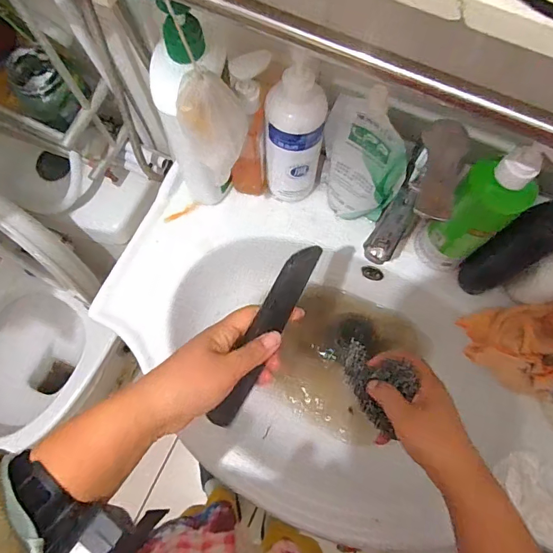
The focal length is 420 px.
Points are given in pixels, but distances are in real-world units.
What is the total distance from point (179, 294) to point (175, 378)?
0.230 m

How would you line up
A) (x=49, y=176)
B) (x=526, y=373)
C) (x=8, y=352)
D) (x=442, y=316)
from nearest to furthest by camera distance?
(x=526, y=373) → (x=442, y=316) → (x=49, y=176) → (x=8, y=352)

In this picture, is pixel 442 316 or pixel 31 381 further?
pixel 31 381

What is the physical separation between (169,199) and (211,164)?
7.39 inches

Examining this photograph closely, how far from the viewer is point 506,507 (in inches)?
12.91

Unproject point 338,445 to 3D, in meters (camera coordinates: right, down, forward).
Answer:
(0.082, 0.222, 0.555)

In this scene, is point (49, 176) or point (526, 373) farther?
point (49, 176)

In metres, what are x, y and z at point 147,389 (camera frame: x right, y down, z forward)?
(-0.097, 0.085, 0.319)

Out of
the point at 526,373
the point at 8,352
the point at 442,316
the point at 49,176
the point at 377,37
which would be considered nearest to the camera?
the point at 377,37

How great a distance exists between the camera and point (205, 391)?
329mm

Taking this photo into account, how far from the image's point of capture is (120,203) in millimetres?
813

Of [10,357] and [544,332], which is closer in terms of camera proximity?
[544,332]

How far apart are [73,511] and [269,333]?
190 mm

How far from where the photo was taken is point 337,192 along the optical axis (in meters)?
0.526

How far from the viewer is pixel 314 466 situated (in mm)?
533

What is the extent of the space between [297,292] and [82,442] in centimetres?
19.7

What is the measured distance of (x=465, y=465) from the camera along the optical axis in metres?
0.352

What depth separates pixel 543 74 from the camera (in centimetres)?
37.5

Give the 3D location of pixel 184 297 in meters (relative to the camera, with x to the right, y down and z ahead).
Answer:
(-0.120, 0.028, 0.552)

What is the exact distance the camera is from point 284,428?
1.830ft

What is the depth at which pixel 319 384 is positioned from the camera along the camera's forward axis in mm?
613

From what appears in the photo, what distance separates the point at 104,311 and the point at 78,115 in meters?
0.320

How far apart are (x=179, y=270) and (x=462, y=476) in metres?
0.384
